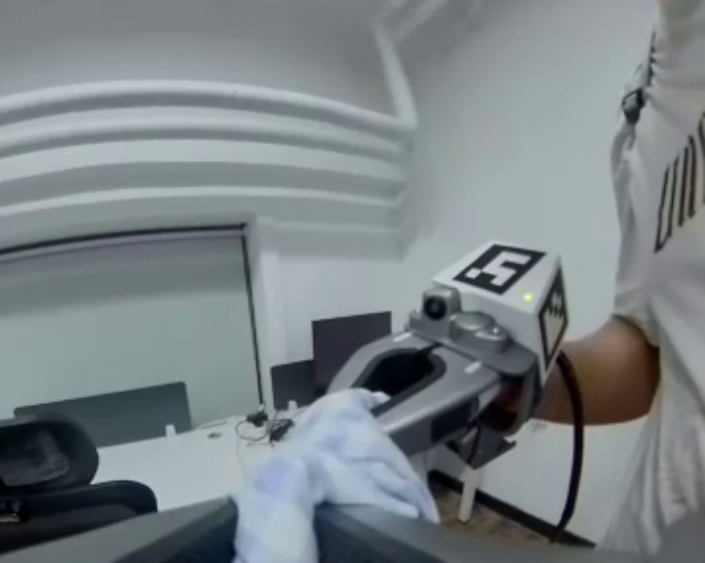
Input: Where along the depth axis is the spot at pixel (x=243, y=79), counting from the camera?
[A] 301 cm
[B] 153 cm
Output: [B]
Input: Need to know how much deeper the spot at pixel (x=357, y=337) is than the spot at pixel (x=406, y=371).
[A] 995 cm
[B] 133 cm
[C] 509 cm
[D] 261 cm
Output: [B]
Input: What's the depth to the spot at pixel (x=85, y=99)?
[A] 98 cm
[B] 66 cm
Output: [B]
